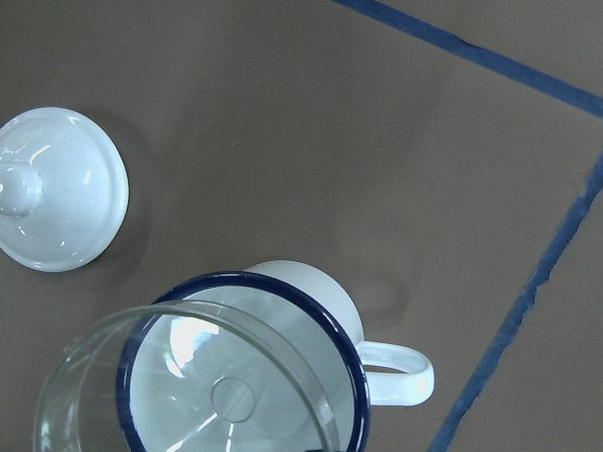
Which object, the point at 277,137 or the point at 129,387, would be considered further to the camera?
the point at 277,137

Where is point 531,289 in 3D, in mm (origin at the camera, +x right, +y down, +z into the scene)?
(131, 36, 262)

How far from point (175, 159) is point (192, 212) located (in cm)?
3.6

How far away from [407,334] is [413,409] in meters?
0.046

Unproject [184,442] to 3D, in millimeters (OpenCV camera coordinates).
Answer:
(-53, 99, 207)

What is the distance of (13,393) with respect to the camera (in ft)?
1.075

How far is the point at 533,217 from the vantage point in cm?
26.0

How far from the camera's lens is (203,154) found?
0.294m

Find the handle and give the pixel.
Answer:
(405,371)

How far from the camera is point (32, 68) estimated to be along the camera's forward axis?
1.029 ft

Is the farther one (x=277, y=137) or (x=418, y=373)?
(x=277, y=137)

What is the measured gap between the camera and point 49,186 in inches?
11.22

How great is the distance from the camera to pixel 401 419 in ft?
0.913

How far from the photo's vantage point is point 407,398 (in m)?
0.205

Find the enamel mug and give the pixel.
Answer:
(318, 293)

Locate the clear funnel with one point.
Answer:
[180, 387]

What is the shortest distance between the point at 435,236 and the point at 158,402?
173 millimetres

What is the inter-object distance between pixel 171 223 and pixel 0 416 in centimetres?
19.8

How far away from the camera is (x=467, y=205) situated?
266 millimetres

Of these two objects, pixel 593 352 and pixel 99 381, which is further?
pixel 593 352
